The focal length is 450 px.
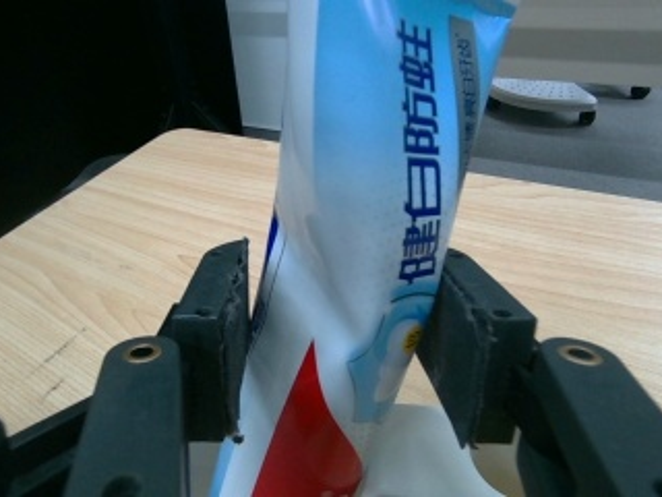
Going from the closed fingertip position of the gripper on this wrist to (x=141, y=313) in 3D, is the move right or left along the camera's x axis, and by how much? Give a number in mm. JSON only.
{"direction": "left", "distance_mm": 118}

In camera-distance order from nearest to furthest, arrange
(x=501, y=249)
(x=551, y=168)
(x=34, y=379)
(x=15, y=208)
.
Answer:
(x=34, y=379)
(x=501, y=249)
(x=15, y=208)
(x=551, y=168)

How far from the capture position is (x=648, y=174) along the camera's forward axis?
142.8 centimetres

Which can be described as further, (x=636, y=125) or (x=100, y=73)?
(x=636, y=125)

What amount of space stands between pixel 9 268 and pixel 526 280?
1.175 feet

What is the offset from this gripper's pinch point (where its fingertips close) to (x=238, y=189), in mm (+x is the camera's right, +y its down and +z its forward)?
(-79, -57, 270)

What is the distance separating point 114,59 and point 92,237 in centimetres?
124.7

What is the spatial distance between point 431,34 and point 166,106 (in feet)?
4.766

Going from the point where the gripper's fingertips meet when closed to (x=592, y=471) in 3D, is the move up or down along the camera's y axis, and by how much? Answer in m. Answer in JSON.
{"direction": "down", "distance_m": 0.018}

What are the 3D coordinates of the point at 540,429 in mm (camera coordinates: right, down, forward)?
(31, 27, 68)

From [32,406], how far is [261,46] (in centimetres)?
140.1

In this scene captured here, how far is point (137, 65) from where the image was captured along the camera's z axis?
139.2 cm

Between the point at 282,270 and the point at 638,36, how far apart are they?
137.1 centimetres

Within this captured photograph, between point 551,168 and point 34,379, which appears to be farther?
point 551,168

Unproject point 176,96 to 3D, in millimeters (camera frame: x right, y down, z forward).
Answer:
(-463, -457, 1313)

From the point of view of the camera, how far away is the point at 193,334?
71 millimetres

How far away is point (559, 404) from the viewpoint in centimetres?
6.2

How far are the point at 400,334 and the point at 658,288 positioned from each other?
10.27 inches

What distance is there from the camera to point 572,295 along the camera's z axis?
275 millimetres

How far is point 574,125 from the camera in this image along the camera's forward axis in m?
1.704

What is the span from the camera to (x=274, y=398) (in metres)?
0.088

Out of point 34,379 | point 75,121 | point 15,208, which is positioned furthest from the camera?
point 75,121

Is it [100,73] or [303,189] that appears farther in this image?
[100,73]

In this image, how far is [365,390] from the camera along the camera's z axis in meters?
0.083

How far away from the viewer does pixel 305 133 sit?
0.072 meters

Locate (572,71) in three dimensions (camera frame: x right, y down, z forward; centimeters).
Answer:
(62.5, -46.1, 122.1)

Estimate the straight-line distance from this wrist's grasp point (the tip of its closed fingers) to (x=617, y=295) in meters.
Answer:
0.232
